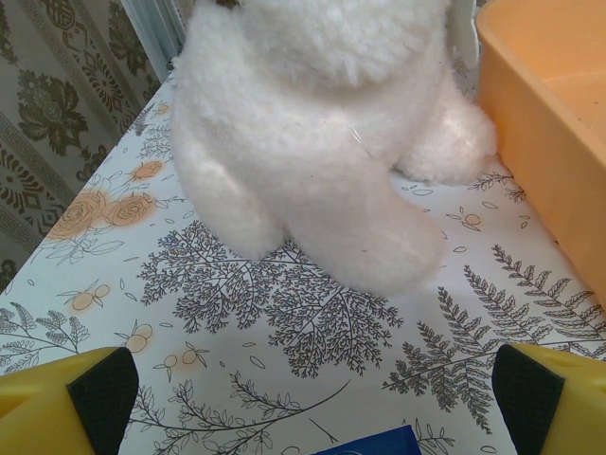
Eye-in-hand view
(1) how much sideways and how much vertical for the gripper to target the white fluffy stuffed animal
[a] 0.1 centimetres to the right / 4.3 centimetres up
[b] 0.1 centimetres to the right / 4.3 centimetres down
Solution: a
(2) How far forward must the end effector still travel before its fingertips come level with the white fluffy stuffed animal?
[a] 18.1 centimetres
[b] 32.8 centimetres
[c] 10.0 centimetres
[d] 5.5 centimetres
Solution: d
